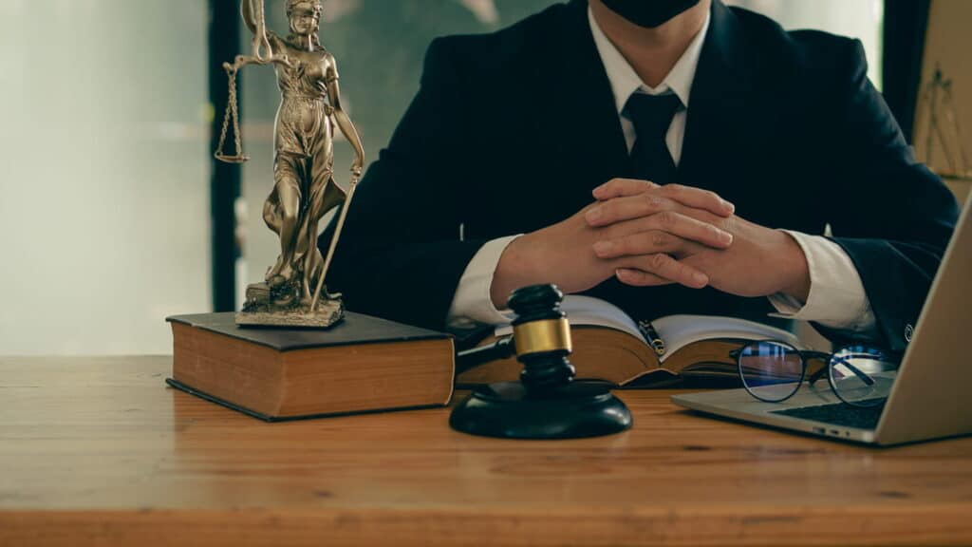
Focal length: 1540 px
The point at (526, 64) — depth? Answer: 1.73 meters
The round sound block — depth? Answer: 1.01 meters
The eyeglasses — depth? Answer: 1.12 meters
